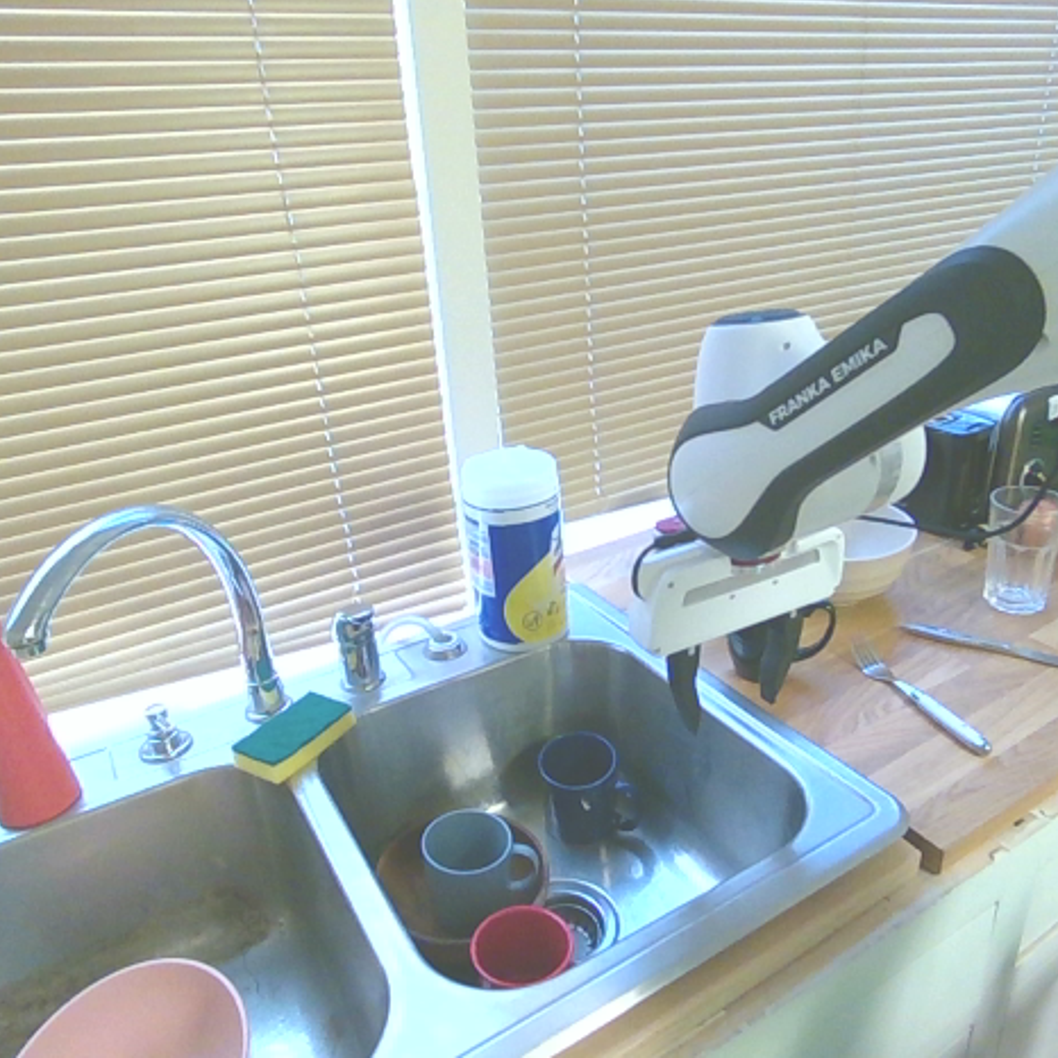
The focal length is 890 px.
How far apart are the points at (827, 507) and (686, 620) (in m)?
0.185
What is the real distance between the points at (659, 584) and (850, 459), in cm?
22.9
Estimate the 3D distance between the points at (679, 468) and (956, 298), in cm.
19.4
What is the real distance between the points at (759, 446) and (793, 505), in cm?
3.9
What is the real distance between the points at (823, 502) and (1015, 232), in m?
0.188
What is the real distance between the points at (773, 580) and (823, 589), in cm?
6.1
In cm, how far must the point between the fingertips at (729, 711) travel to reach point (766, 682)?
4.4
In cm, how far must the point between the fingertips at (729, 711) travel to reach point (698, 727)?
4.5
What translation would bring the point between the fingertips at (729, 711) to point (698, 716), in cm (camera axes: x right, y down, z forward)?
-3.3, -0.4, -3.5
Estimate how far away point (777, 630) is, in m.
0.766
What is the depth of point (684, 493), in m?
0.551
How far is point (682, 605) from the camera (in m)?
0.687
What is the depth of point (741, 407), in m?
0.520
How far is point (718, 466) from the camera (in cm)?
52.7
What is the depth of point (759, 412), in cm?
50.3
